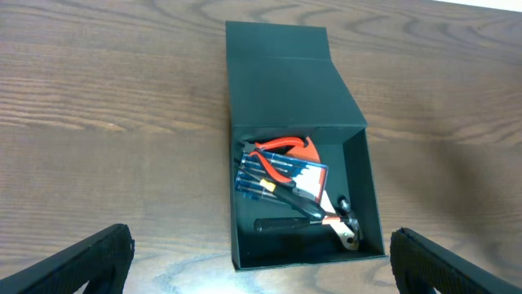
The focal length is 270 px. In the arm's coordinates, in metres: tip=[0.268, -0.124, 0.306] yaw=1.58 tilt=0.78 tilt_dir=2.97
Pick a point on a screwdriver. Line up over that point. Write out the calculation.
Screwdriver: at (303, 204)
Spot straight below the gripper: (223, 234)
Error right in the image: about 0.098 m
Error up in the image: about 0.038 m
Image right, in the arm's axes = (cos(yaw), sin(yaw)) = (cos(1.58), sin(1.58)) = (-0.009, 1.000)
Image up, in the arm's axes = (-sin(yaw), cos(yaw)) = (-1.000, -0.009)
Move = error right * image right + error up * image up = 0.098 * (-0.009, 1.000) + 0.038 * (-1.000, -0.009) = (-0.039, 0.098) m
Target = tip + move = (0.268, -0.124) + (-0.039, 0.098) = (0.229, -0.026) m
Length of the move = sqrt((-0.039)^2 + 0.098^2) = 0.105 m
Already lined up (within 0.02 m)? 0.105 >= 0.02, so no
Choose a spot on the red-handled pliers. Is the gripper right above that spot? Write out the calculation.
Red-handled pliers: at (253, 148)
Spot straight below the gripper: (223, 234)
Error right in the image: about 0.036 m
Error up in the image: about 0.124 m
Image right, in the arm's axes = (cos(yaw), sin(yaw)) = (cos(1.58), sin(1.58)) = (-0.009, 1.000)
Image up, in the arm's axes = (-sin(yaw), cos(yaw)) = (-1.000, -0.009)
Move = error right * image right + error up * image up = 0.036 * (-0.009, 1.000) + 0.124 * (-1.000, -0.009) = (-0.124, 0.035) m
Target = tip + move = (0.268, -0.124) + (-0.124, 0.035) = (0.144, -0.089) m
Length of the move = sqrt((-0.124)^2 + 0.035^2) = 0.129 m
Lined up (within 0.02 m)? 0.129 >= 0.02, so no
